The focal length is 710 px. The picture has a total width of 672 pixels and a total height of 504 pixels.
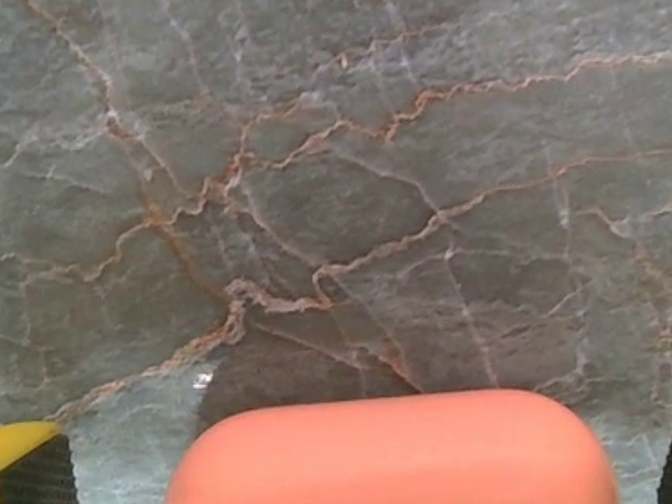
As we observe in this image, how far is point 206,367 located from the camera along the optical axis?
0.104 m

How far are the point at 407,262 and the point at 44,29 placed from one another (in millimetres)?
56

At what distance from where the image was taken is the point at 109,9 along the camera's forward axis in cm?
8.7

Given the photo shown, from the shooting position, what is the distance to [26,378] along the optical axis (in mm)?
105

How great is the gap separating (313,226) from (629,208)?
43 millimetres

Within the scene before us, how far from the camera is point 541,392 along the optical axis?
0.340ft

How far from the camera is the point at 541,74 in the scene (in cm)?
8.8

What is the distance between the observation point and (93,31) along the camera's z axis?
0.289ft

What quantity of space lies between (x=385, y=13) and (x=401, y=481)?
2.28 inches

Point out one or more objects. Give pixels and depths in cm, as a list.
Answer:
- grey marbled table (324, 33): 8.7 cm
- pink case (392, 476): 8.9 cm

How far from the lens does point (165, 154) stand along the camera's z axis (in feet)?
0.306

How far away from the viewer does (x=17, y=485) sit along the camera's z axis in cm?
8.4

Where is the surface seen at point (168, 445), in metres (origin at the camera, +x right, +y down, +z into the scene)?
(-0.025, 0.028, 0.108)

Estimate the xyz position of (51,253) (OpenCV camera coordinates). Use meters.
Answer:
(-0.039, 0.000, 0.098)
